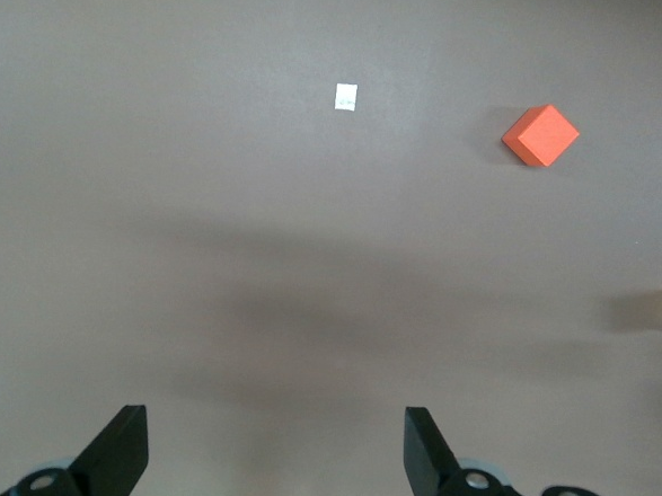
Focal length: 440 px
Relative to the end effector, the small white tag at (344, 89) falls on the right.
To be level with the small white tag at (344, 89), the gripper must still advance 38 centimetres.
